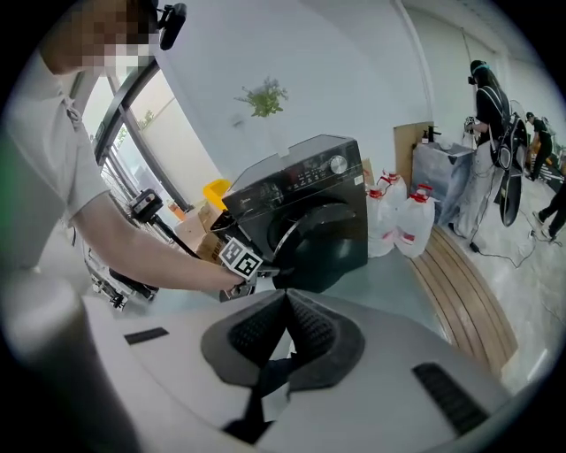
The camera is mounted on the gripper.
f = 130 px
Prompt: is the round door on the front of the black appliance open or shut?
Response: the round door looks open.

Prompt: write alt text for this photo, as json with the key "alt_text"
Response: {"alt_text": "fisheye view from a gripper of a person in a white shirt reaching toward a black front-loading washing machine in a bright room"}

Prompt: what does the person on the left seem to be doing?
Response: they seem to be using a hand-held device with a square marker on it at the front of a washing machine, maybe to work its door or load it.

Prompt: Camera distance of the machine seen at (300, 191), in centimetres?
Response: 49.8 centimeters

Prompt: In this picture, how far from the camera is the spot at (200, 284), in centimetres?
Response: 28.6 centimeters

